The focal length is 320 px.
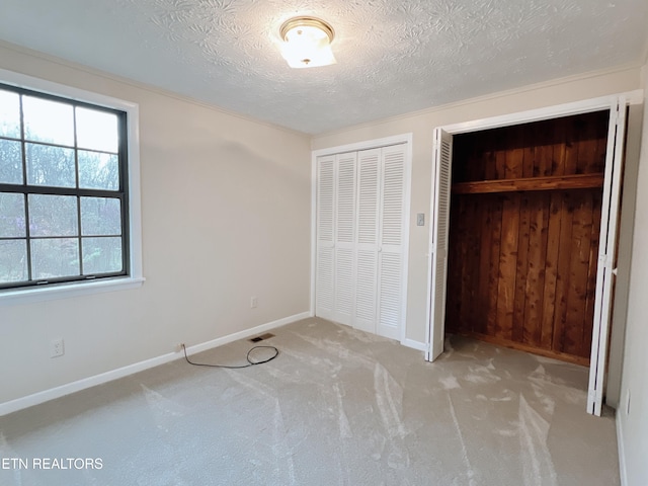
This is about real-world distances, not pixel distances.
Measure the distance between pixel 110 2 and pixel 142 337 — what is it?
2353 millimetres

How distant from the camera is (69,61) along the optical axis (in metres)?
2.21

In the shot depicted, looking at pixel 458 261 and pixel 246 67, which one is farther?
pixel 458 261

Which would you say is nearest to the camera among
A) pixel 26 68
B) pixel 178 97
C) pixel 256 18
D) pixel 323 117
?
pixel 256 18

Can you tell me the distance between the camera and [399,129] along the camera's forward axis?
3.29 meters

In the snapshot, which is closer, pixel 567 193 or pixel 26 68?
pixel 26 68

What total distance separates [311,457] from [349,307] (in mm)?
2185

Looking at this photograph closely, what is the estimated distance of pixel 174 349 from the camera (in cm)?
291

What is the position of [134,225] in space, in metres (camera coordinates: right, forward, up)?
(-1.56, 2.61, 0.15)

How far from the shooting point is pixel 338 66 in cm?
223

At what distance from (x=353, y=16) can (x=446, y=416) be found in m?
2.51

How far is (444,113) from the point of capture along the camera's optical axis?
9.80 ft

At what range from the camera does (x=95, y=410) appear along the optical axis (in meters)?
2.14

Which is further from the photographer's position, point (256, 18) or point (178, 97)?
point (178, 97)

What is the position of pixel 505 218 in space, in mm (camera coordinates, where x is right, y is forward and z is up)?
(1922, 3357, 262)

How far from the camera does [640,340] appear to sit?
5.09 feet

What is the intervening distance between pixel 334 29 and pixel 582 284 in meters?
3.04

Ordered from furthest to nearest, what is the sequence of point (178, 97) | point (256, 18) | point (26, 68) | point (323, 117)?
1. point (323, 117)
2. point (178, 97)
3. point (26, 68)
4. point (256, 18)

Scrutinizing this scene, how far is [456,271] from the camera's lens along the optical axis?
371 cm

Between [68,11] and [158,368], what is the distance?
255 centimetres

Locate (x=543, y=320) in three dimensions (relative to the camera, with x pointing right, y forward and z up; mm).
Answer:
(2191, 3174, -774)

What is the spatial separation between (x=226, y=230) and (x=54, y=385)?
1770mm

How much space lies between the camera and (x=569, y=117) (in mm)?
2936
